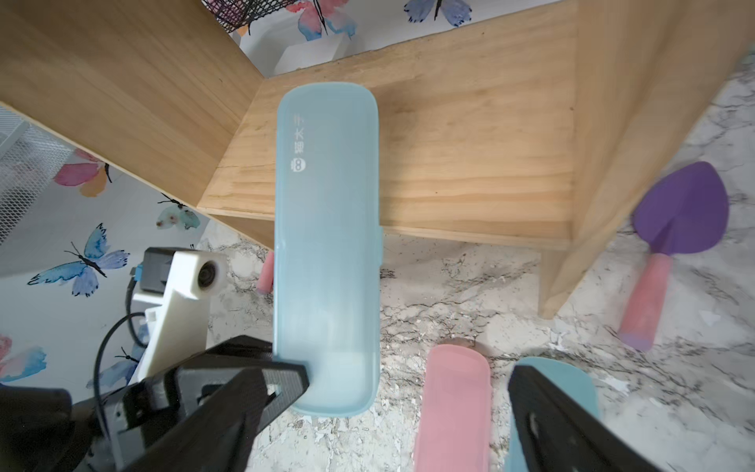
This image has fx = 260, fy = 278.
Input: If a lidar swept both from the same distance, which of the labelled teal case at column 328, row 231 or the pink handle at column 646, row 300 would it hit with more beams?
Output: The labelled teal case.
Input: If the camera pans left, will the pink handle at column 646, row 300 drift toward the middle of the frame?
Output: No.
